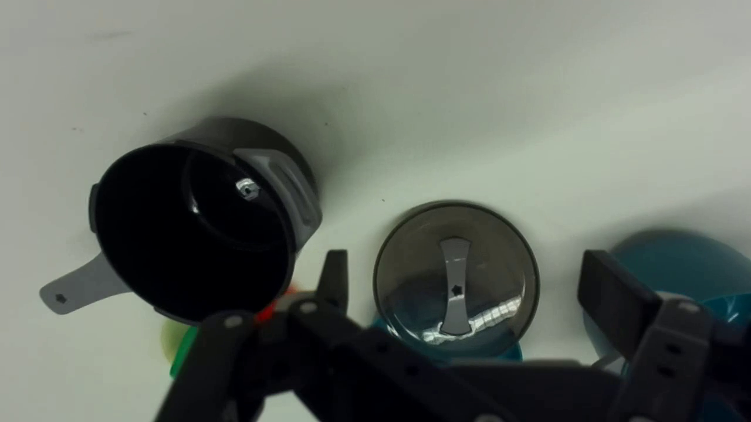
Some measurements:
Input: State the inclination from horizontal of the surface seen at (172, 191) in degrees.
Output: 86
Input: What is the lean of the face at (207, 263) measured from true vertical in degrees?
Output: 4
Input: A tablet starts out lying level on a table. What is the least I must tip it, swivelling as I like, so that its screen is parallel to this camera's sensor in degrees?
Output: 23
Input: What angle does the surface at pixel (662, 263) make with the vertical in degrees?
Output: 3
